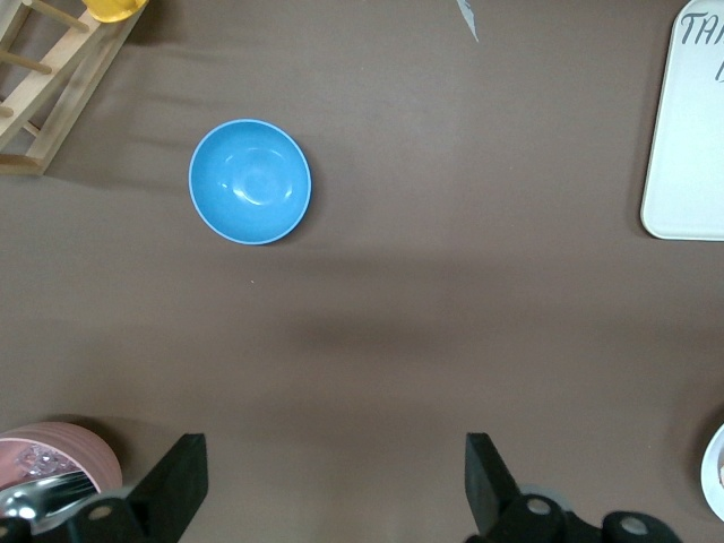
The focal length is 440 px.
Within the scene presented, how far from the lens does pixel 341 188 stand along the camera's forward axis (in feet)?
1.745

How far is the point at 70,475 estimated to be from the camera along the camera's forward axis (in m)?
0.584

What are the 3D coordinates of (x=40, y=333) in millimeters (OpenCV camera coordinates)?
(-437, 76, 582)

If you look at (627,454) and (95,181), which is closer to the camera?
(95,181)

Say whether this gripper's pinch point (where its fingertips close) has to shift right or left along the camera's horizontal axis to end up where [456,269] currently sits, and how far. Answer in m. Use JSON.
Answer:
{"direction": "right", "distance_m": 0.124}

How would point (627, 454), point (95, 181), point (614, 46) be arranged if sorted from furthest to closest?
point (627, 454) → point (95, 181) → point (614, 46)

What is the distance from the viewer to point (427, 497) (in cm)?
62.2

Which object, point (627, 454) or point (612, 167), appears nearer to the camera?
point (612, 167)

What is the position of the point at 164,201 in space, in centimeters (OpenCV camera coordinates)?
(-24.9, -9.2, 54.1)

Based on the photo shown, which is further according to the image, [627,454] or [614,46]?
[627,454]

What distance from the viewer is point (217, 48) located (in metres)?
0.501

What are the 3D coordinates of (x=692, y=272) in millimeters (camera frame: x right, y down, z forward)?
(409, -5, 543)

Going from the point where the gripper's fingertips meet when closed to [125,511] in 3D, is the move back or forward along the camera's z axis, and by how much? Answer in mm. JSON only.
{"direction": "back", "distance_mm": 61}

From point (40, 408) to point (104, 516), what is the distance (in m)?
0.654

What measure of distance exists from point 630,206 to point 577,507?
42.5 centimetres

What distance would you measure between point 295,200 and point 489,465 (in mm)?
435

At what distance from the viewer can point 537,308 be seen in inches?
21.96

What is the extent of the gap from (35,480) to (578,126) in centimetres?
83.7

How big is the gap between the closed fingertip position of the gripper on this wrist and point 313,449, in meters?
0.484

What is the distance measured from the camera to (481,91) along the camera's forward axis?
0.504m

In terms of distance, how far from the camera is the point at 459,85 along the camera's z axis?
0.503 meters

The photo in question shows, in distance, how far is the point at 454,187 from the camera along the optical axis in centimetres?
52.8

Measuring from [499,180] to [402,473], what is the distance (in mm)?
417

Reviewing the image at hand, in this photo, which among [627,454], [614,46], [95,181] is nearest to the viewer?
[614,46]

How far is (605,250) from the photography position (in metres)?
0.540

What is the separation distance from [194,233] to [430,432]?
0.409m

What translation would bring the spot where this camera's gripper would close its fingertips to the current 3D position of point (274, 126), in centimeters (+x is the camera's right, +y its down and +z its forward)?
(-8.8, -22.3, 30.4)
